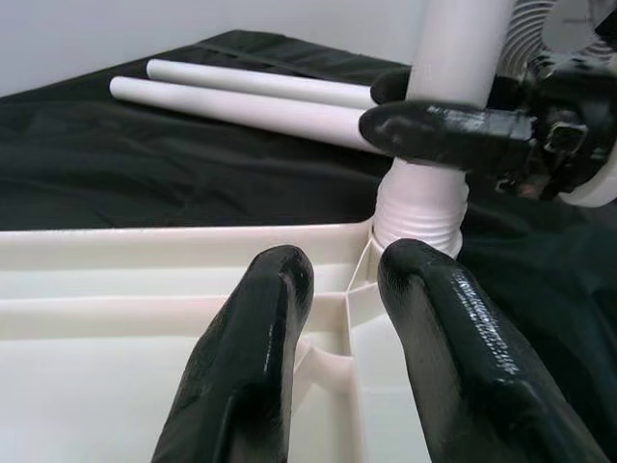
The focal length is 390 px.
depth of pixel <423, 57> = 18 centimetres
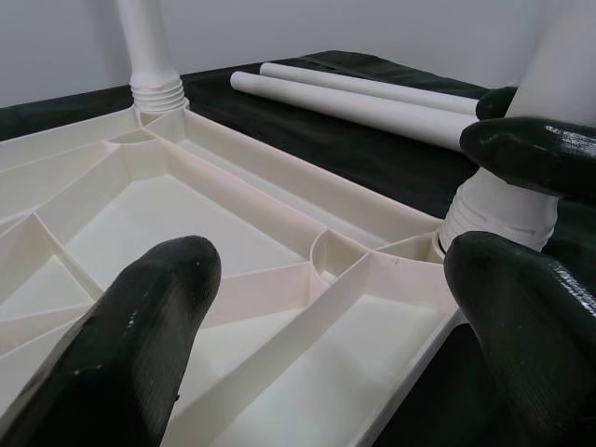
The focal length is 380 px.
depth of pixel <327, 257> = 22 centimetres
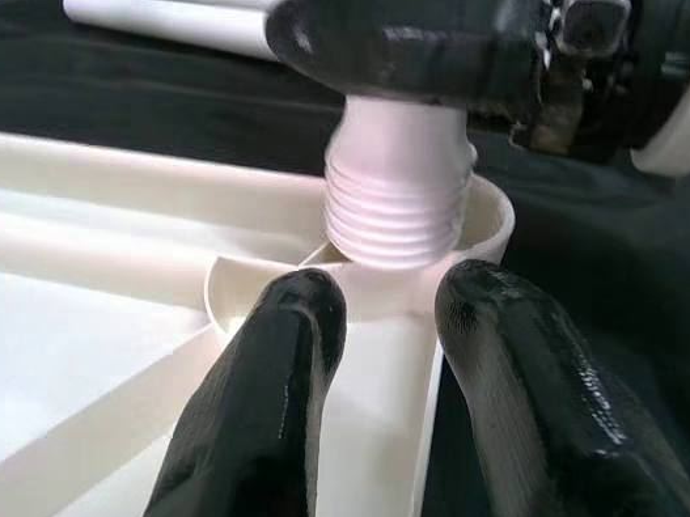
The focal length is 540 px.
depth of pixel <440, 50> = 9 centimetres
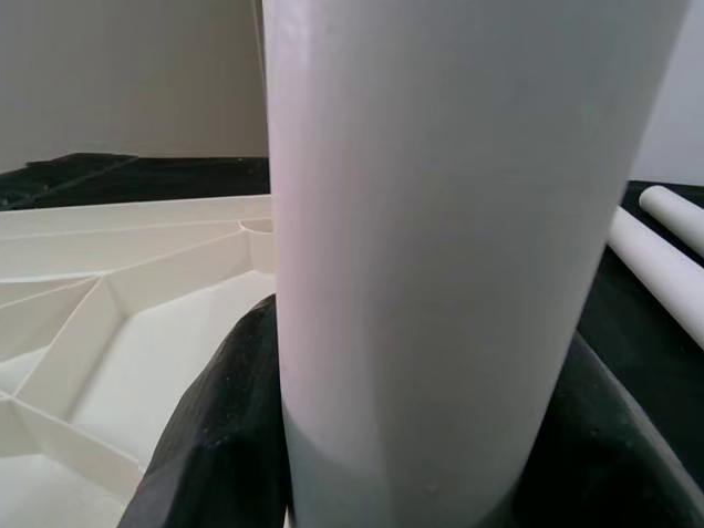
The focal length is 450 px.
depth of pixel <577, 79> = 4 centimetres
